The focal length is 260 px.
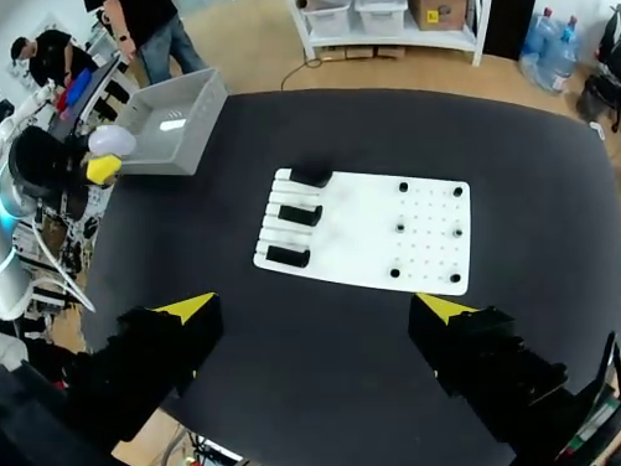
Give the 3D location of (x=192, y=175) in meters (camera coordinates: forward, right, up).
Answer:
(0.473, -0.234, 0.109)

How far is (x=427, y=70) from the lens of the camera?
4.140ft

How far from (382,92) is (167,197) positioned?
0.463 metres

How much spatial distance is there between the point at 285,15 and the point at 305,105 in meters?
2.276

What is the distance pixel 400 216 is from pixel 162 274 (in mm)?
416

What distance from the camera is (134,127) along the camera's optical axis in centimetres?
56.4

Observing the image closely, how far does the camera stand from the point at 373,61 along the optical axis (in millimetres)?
1383

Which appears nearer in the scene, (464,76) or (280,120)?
(280,120)

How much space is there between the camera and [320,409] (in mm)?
298

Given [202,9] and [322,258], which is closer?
[322,258]

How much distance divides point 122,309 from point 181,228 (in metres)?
0.240

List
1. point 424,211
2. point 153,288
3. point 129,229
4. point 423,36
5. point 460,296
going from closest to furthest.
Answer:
point 460,296, point 424,211, point 153,288, point 129,229, point 423,36

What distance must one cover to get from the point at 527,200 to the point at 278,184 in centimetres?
39.0

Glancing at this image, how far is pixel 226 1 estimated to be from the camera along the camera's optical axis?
2400 mm

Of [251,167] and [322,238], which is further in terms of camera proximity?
[251,167]

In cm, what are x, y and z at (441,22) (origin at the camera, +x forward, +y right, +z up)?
(106.4, 79.8, 127.0)

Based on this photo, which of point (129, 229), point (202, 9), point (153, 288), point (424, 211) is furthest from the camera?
point (202, 9)

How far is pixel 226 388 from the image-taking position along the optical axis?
34.0cm

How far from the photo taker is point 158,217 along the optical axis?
1.539 ft

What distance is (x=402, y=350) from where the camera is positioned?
0.968 ft

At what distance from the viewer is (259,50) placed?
5.683 ft

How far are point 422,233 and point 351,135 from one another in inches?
7.63

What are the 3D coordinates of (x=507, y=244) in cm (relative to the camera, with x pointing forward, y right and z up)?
(28.6, 26.8, -2.4)
